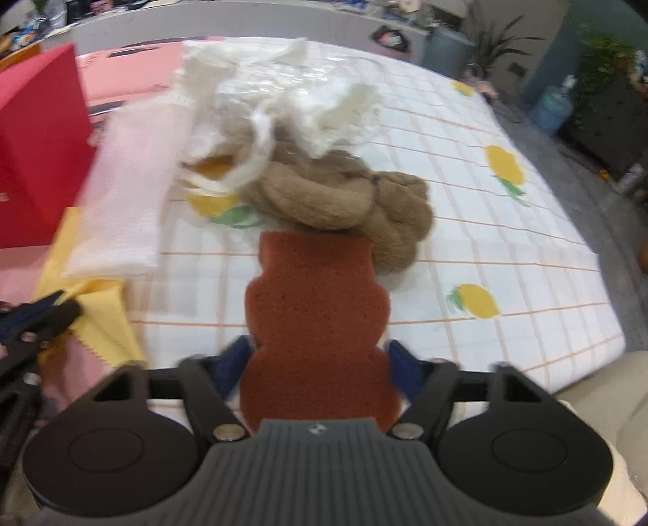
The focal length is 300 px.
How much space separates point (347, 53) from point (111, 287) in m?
0.49

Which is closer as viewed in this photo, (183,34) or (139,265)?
(139,265)

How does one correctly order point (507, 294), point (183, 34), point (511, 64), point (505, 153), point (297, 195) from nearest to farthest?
1. point (297, 195)
2. point (507, 294)
3. point (505, 153)
4. point (183, 34)
5. point (511, 64)

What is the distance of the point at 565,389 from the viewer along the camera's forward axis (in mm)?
182

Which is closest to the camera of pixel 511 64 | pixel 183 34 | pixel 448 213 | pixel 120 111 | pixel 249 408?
pixel 249 408

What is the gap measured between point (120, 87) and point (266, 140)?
1.014 ft

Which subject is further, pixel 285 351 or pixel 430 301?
pixel 430 301

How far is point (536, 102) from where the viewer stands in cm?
170.0

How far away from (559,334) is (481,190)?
16.5cm

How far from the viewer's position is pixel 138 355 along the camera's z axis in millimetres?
140

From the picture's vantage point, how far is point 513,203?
0.29 m

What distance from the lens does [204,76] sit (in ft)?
0.53

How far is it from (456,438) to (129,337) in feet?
0.52

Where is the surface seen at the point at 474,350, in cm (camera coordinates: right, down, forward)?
(10.6, 5.2, 18.3)

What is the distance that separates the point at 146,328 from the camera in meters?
0.15

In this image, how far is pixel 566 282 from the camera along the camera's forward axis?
245 mm

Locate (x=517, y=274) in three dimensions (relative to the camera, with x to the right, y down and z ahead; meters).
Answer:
(0.176, 0.001, 0.228)

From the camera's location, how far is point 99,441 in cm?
4.4

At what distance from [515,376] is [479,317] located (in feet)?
0.46

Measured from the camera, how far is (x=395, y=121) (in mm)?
309

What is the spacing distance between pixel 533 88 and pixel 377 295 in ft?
8.75

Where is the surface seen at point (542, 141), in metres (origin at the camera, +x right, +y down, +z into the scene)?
(1.579, -0.940, 1.571)

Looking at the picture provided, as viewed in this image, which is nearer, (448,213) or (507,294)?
(507,294)
